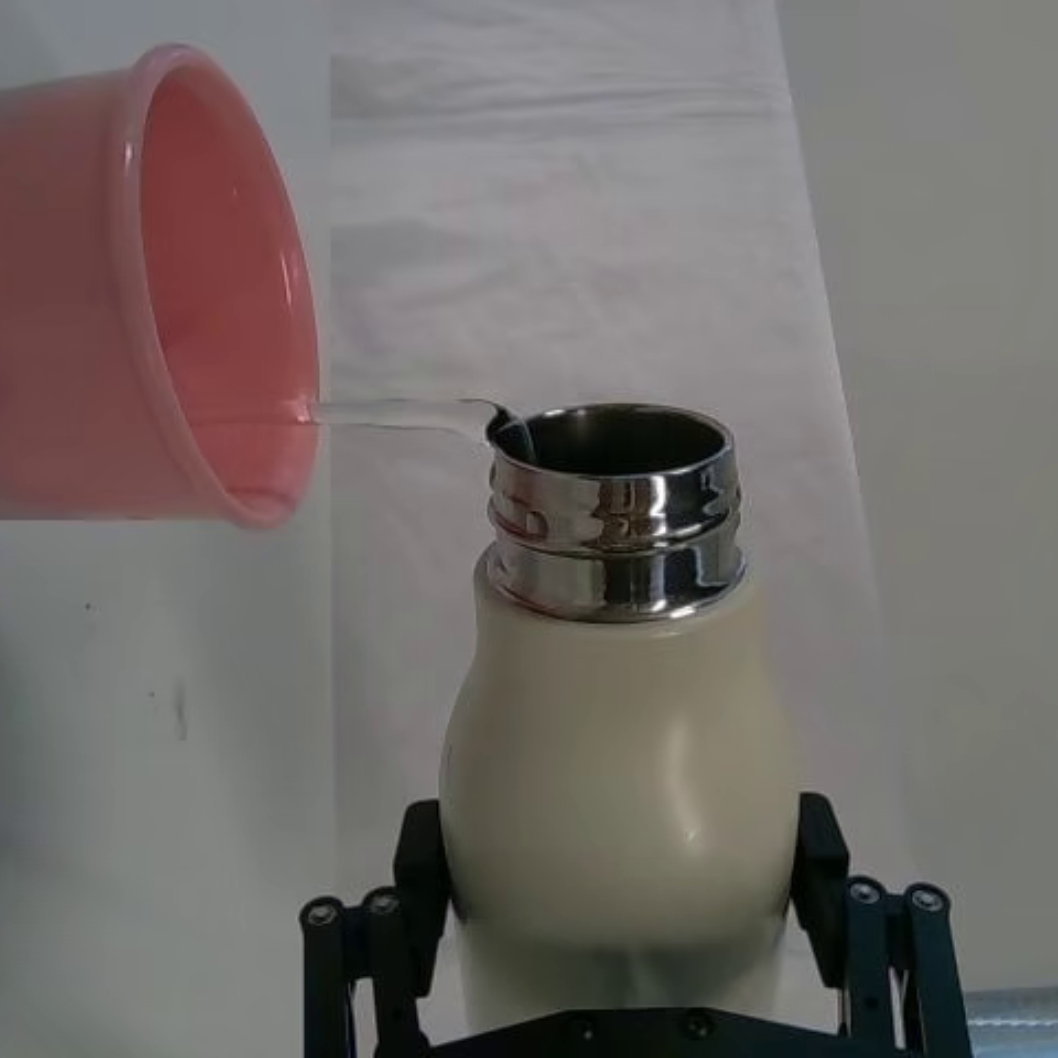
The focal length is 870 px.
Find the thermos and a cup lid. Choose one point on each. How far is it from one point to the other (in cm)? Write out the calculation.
Thermos: pixel (620, 796), depth ≈ 14.1 cm
Cup lid: pixel (95, 298), depth ≈ 9.5 cm
Gap across the image ≈ 9.1 cm
Depth gap = 14.1 − 9.5 = 4.6 cm
Straight-line distance = √(gap across the image² + depth gap²) = √(9.1² + 4.6²) = 10.2 cm
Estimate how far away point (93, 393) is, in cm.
10.0
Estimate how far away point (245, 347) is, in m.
0.155
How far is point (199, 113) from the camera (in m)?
0.125
